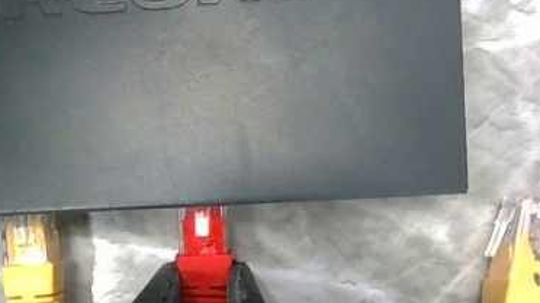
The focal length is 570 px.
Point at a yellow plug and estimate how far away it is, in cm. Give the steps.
Position in the image: (31, 271)
Opposite edges: (6, 294), (63, 294)
Size in the image = 63 - 6 = 57 px
Physical size: about 1.3 cm
Distance from the camera = focal length * physical size / size in the image = 570 * 1.3 / 57 = 13.0 cm
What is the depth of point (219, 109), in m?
0.130
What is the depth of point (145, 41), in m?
0.129
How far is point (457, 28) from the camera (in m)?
0.129
